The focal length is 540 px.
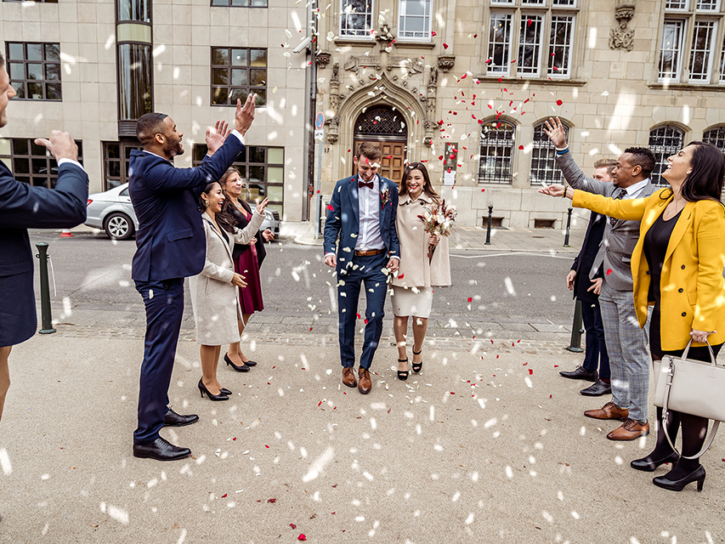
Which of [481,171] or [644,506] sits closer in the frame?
[644,506]

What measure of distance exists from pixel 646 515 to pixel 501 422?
1278 millimetres

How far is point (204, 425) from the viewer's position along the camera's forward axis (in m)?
4.04

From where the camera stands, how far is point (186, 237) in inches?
141

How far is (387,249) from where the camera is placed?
5.04 metres

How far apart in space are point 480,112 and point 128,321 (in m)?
15.7

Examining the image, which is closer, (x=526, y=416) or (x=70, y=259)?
(x=526, y=416)

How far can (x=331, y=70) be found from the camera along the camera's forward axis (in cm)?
1898

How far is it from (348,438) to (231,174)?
2606 mm

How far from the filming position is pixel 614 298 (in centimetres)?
428

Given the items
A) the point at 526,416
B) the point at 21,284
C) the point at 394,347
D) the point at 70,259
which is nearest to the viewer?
the point at 21,284

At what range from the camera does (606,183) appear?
481cm

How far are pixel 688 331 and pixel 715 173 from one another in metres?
0.97

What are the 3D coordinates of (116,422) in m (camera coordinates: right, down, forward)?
(-1.86, 1.14, 4.01)

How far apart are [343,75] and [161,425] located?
17.4 metres

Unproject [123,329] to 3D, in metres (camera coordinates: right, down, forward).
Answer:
(-2.87, 0.69, 6.35)

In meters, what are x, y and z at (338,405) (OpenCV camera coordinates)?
(-0.20, 1.11, 4.48)

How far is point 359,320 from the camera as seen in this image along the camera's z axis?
7240 mm

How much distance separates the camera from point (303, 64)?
62.7 feet

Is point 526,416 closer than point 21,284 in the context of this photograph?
No

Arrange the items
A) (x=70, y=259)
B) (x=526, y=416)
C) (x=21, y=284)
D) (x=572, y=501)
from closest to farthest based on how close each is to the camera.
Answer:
(x=21, y=284)
(x=572, y=501)
(x=526, y=416)
(x=70, y=259)

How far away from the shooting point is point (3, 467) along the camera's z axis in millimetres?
3316

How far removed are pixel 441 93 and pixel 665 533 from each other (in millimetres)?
17902
